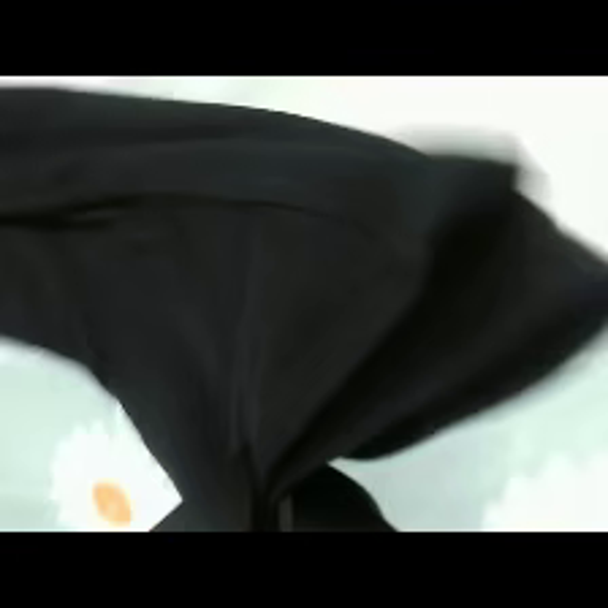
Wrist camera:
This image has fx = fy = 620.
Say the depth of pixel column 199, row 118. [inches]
About 13.6 in.
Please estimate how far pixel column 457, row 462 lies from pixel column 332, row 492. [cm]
Close to 19.8 cm.
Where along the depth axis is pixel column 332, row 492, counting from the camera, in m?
I'd say 0.154 m.
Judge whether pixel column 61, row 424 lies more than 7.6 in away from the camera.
Yes
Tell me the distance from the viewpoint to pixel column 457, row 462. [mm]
Looks like 330 mm.
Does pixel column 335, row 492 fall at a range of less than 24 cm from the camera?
Yes
